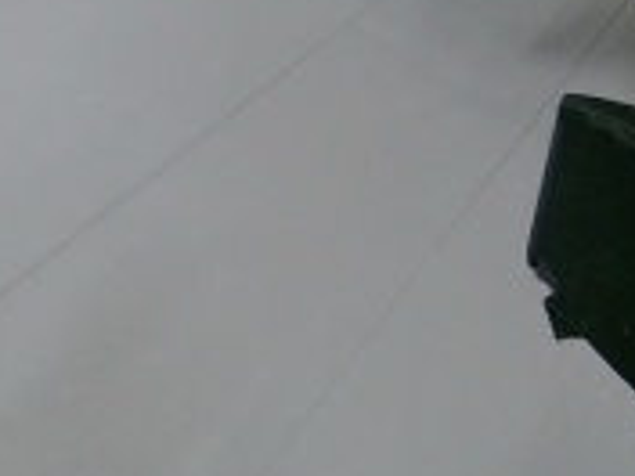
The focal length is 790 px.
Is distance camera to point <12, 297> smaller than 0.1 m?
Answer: no
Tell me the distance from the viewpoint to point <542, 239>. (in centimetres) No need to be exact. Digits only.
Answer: 11
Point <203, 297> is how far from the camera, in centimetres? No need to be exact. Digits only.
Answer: 24
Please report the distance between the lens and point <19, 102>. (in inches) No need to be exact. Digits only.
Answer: 11
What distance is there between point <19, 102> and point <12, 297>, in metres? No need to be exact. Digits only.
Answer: 0.09
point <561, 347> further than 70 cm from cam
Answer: no
